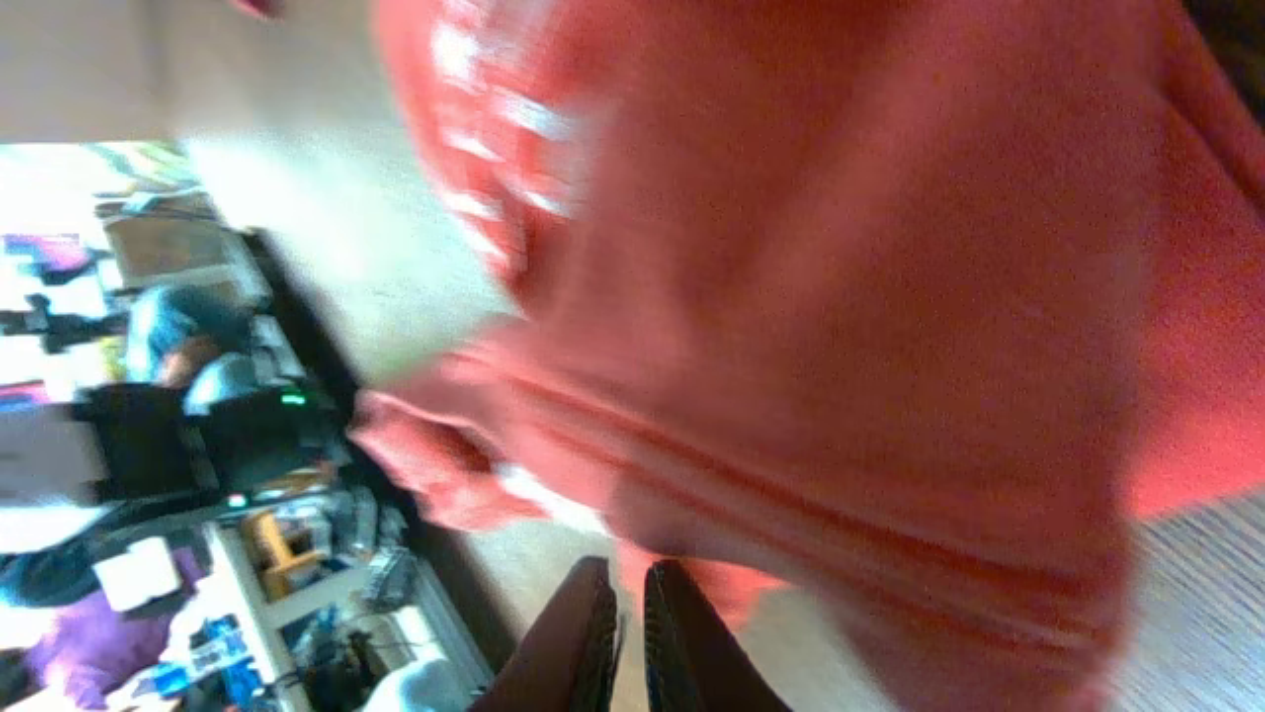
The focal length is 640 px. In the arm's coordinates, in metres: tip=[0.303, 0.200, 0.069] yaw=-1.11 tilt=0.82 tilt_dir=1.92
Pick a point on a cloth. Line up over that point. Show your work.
Cloth: pixel (866, 234)
Going straight down, the gripper lands at: (845, 449)
Error right in the image ~ -0.002 m
Error up in the image ~ 0.045 m
Image right, in the arm's axes = (cos(yaw), sin(yaw)) = (cos(-1.11), sin(-1.11)) = (0.445, -0.896)
Image up, in the arm's axes = (-sin(yaw), cos(yaw)) = (0.896, 0.445)
Move = error right * image right + error up * image up = -0.002 * (0.445, -0.896) + 0.045 * (0.896, 0.445) = (0.039, 0.022) m
Target = tip + move = (0.303, 0.200) + (0.039, 0.022) = (0.342, 0.222) m
Length of the move = sqrt(0.039**2 + 0.022**2) = 0.045 m
Lined up before moving (within 0.02 m)? 0.045 >= 0.02, so no
